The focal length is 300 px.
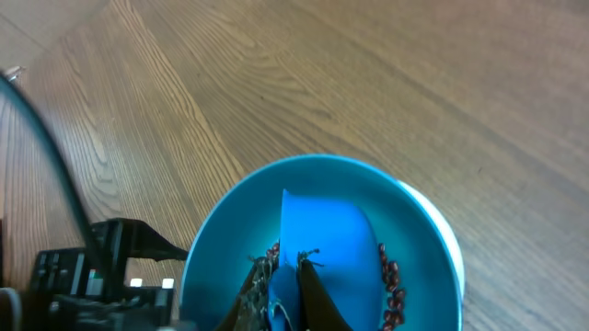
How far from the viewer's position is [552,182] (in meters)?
0.239

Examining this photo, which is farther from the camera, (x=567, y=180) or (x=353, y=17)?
(x=353, y=17)

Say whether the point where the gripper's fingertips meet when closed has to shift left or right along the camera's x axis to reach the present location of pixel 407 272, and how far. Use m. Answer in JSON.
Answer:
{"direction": "right", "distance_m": 0.077}

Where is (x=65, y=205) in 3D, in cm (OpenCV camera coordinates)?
(-33.7, 6.1, 44.1)

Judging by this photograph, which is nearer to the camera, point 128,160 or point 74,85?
point 128,160

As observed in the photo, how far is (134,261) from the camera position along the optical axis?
35.0 centimetres

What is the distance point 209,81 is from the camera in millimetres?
441

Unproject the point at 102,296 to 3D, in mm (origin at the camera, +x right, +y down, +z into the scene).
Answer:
(-109, 76, 170)

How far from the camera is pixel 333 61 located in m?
0.374

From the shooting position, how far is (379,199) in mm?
204

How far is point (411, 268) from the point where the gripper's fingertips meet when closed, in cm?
13.3

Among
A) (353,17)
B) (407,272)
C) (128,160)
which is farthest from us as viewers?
(128,160)

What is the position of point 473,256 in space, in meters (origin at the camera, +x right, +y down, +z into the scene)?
(0.145, 0.074, 0.236)

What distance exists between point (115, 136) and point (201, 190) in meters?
0.213

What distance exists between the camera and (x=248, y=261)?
24.2 cm

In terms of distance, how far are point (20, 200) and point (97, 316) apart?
0.490m

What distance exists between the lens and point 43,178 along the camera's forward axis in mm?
489

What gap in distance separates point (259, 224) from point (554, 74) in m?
0.302

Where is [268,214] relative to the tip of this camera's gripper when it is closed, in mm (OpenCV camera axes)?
(-19, 7, 153)

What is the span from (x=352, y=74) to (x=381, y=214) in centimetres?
20.3

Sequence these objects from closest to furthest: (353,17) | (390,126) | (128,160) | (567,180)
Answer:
(567,180) → (390,126) → (353,17) → (128,160)

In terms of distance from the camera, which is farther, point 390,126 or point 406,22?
point 406,22

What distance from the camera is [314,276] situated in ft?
0.253

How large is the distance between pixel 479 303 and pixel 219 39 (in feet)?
1.555

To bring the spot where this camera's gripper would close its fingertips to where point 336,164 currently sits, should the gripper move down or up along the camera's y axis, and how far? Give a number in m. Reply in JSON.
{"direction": "up", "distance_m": 0.035}

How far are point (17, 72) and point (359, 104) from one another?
0.830 metres

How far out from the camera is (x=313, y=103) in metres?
0.358
